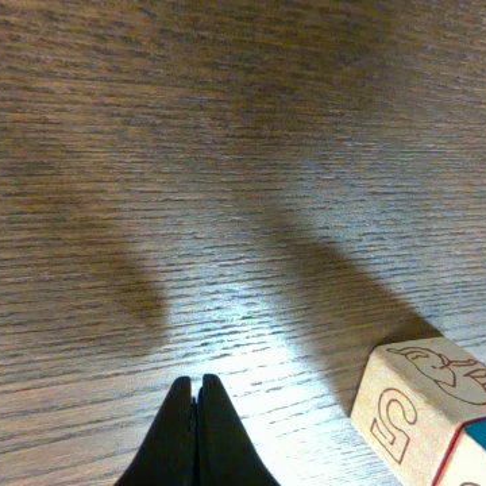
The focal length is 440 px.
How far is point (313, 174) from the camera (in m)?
0.10
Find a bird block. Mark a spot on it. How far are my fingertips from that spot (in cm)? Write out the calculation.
Where the fingertips would meet: at (196, 398), depth ≈ 9.5 cm
Bird block: at (429, 389), depth ≈ 11.4 cm
Ahead = object depth − fingertip depth = 11.4 − 9.5 = 1.9 cm
Right of the fingertips ≈ 6.1 cm
Down from the fingertips ≈ 0.4 cm
Straight-line distance = √(ahead² + right² + down²) = √(1.9² + 6.1² + 0.4²) = 6.4 cm
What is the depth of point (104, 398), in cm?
10.5
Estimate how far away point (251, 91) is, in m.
0.09
